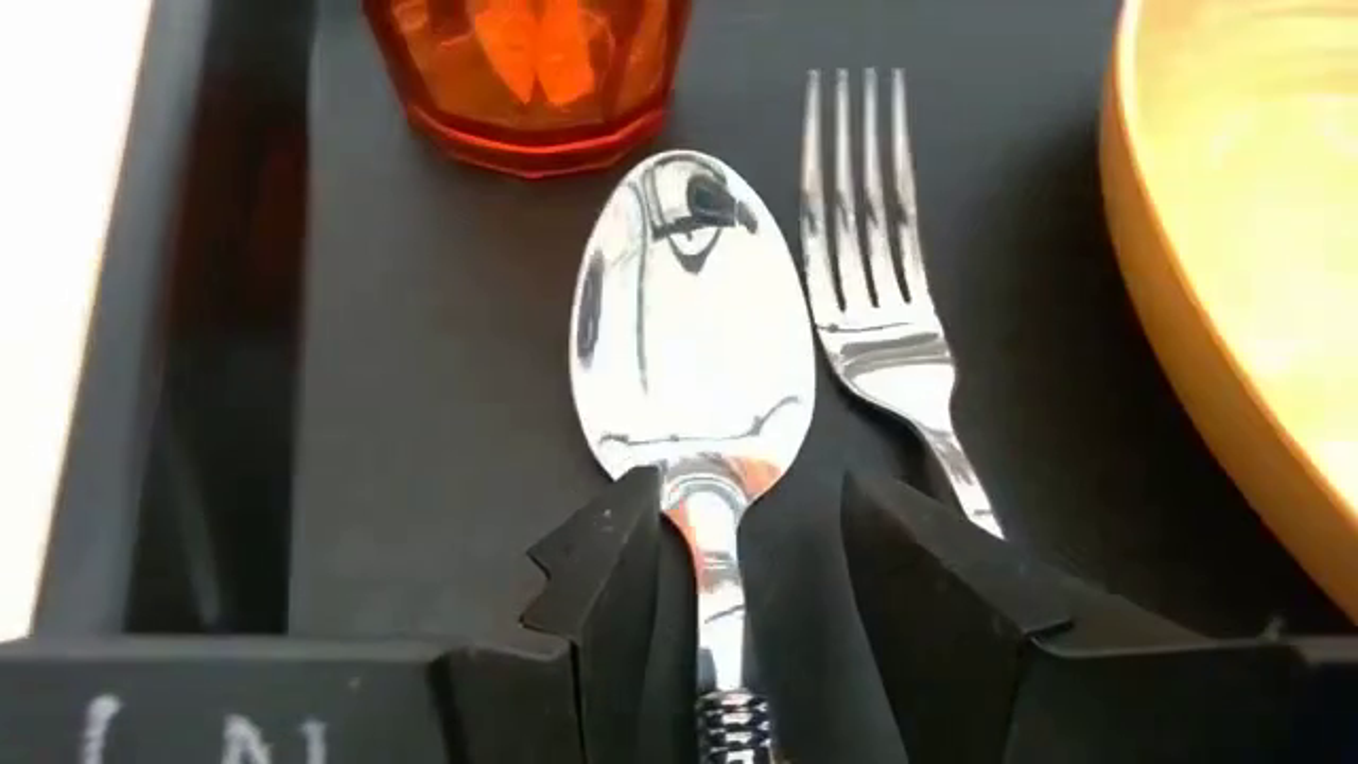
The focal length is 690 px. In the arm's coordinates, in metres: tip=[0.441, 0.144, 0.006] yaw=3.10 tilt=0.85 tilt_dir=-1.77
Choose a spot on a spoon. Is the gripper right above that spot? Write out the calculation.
Spoon: pixel (690, 351)
Where the gripper would land: (736, 525)
Error right in the picture: about -0.008 m
Error up in the picture: about 0.033 m
Picture right, in the arm's axes = (cos(yaw), sin(yaw)) = (cos(3.10), sin(3.10)) = (-0.999, 0.042)
Picture up, in the arm's axes = (-sin(yaw), cos(yaw)) = (-0.042, -0.999)
Move = error right * picture right + error up * picture up = -0.008 * (-0.999, 0.042) + 0.033 * (-0.042, -0.999) = (0.007, -0.033) m
Target = tip + move = (0.441, 0.144) + (0.007, -0.033) = (0.448, 0.111) m
Length of the move = sqrt(0.007^2 + (-0.033)^2) = 0.034 m
Lined up (within 0.02 m)? 0.034 >= 0.02, so no
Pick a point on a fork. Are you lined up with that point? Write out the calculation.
Fork: pixel (881, 317)
Where the gripper would land: (736, 525)
Error right in the picture: about 0.030 m
Error up in the picture: about 0.043 m
Picture right, in the arm's axes = (cos(yaw), sin(yaw)) = (cos(3.10), sin(3.10)) = (-0.999, 0.042)
Picture up, in the arm's axes = (-sin(yaw), cos(yaw)) = (-0.042, -0.999)
Move = error right * picture right + error up * picture up = 0.030 * (-0.999, 0.042) + 0.043 * (-0.042, -0.999) = (-0.032, -0.042) m
Target = tip + move = (0.441, 0.144) + (-0.032, -0.042) = (0.409, 0.102) m
Length of the move = sqrt((-0.032)^2 + (-0.042)^2) = 0.053 m
Lined up (within 0.02 m)? 0.053 >= 0.02, so no
